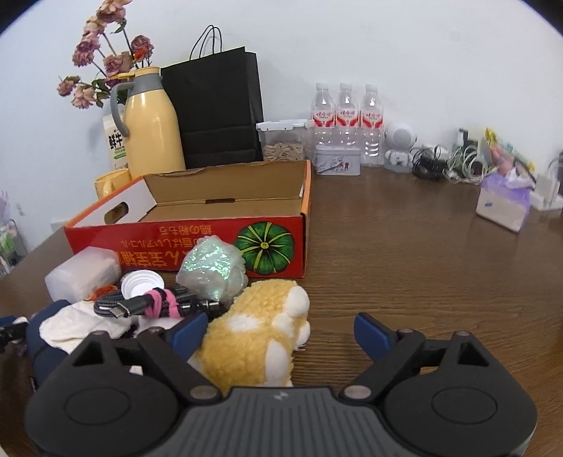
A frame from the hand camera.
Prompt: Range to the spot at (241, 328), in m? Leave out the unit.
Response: 0.118

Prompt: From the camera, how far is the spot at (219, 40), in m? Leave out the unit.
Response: 0.535

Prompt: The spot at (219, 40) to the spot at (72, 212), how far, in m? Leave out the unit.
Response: 1.005

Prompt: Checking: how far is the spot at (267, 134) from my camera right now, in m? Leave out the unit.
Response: 0.560

